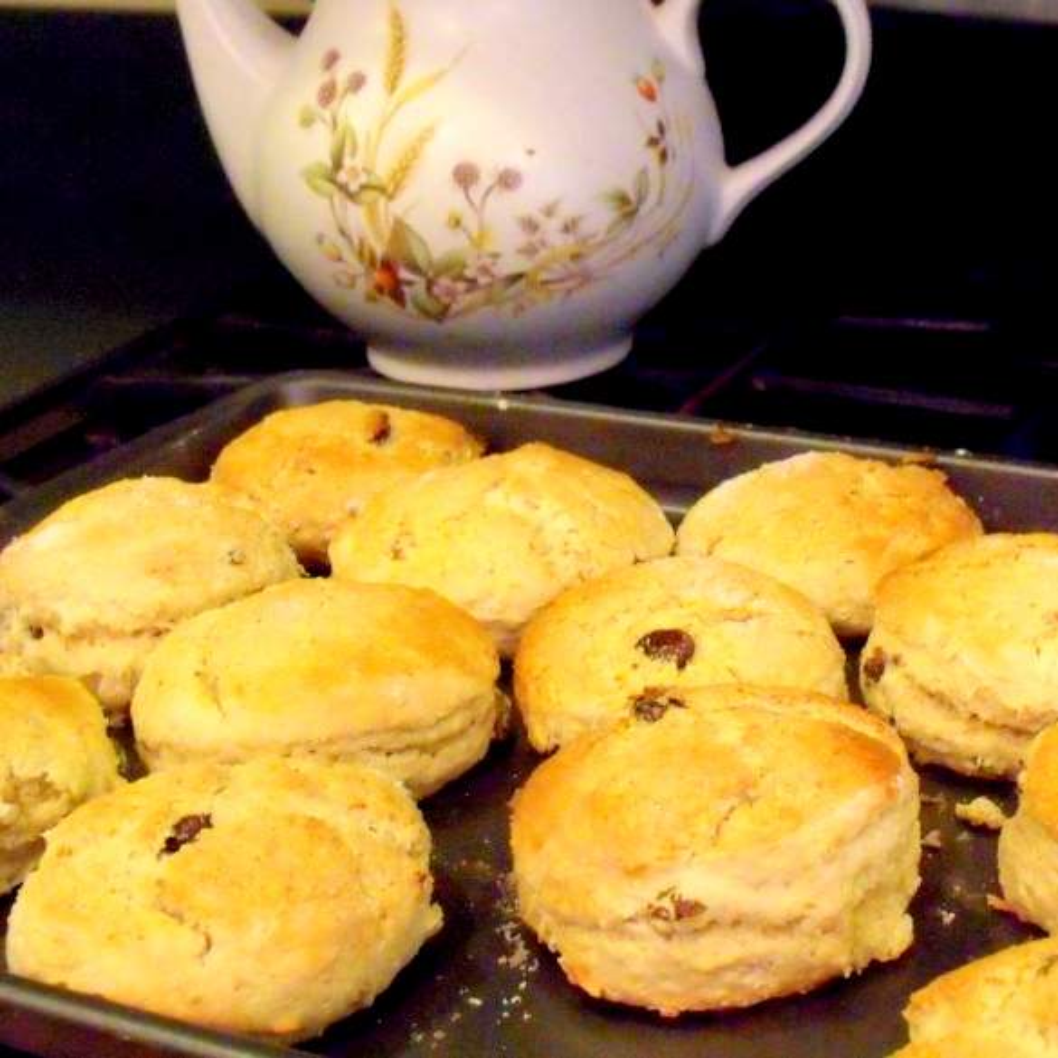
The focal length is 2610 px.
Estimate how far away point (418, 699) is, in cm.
45.4
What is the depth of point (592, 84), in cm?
56.4
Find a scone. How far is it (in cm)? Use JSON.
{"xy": [718, 850], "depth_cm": 39.8}
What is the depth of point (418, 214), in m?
0.560
